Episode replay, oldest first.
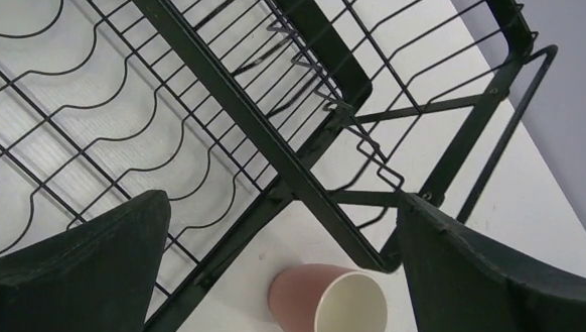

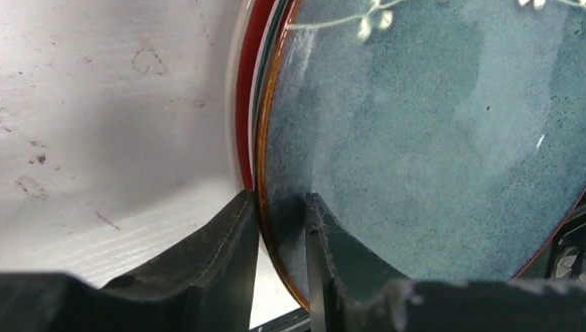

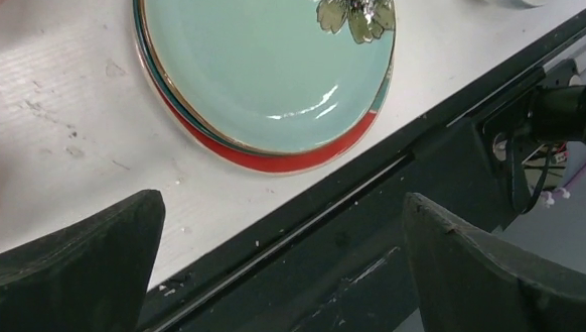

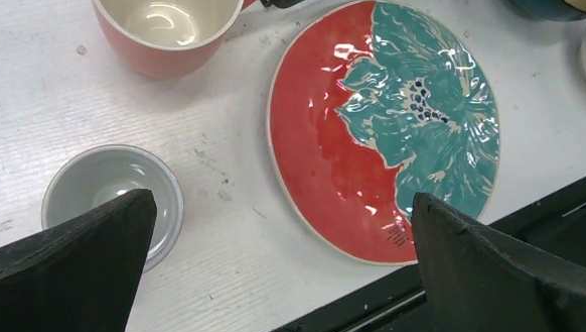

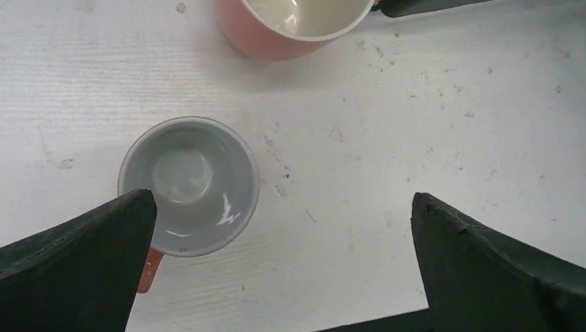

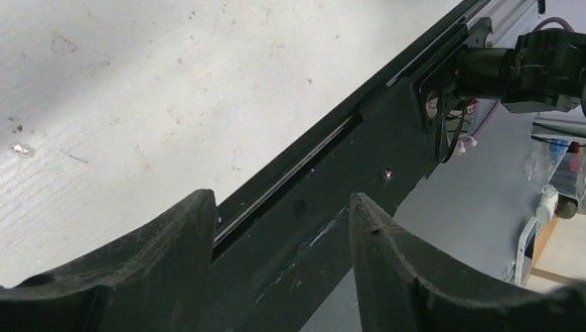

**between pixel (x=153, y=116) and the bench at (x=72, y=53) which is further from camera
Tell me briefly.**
The more distant is pixel (x=153, y=116).

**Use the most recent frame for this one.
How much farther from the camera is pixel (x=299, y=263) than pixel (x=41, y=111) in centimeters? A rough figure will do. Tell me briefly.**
Approximately 17 cm.

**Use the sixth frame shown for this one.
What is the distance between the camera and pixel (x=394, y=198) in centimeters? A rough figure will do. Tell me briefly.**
50 cm from the camera.

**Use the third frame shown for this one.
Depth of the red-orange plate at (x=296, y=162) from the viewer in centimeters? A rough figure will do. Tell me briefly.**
Somewhere near 33 cm.

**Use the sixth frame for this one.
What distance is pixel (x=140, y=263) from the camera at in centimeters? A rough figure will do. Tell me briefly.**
Estimated at 8 cm.

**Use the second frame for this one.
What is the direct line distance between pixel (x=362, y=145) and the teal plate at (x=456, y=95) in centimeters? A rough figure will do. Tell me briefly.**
They're about 5 cm apart.

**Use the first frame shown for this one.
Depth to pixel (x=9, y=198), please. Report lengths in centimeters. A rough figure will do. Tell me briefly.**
Estimated at 34 cm.

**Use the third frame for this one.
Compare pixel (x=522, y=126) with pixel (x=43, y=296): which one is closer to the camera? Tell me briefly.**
Pixel (x=43, y=296) is closer.

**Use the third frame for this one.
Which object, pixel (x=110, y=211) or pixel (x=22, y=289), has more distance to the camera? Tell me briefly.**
Pixel (x=110, y=211).

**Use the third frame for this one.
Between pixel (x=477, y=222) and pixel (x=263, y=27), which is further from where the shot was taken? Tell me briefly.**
The farther one is pixel (x=477, y=222).

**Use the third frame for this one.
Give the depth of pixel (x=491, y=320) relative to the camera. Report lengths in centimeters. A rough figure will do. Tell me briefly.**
That's 8 cm.

